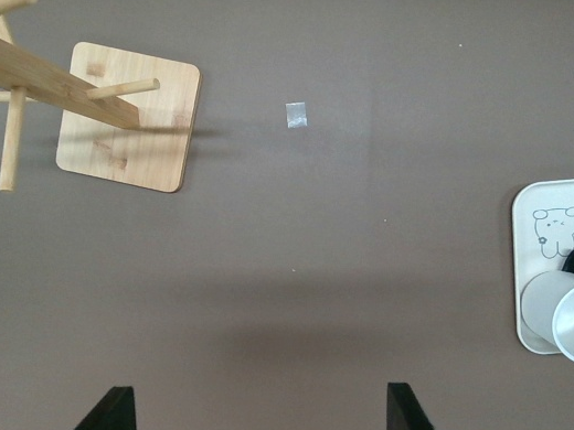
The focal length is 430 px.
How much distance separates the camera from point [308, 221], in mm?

541 mm from the camera.

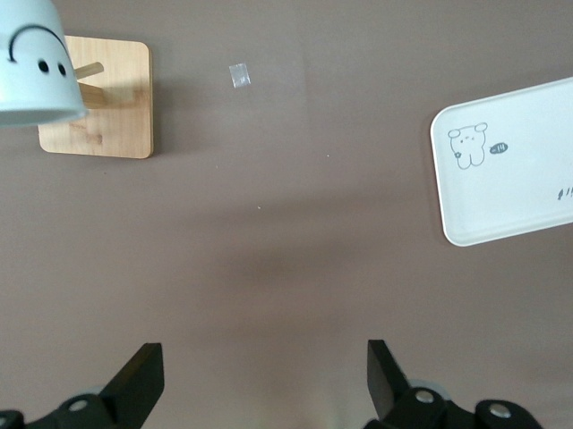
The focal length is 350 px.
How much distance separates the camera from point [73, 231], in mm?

542 mm from the camera.

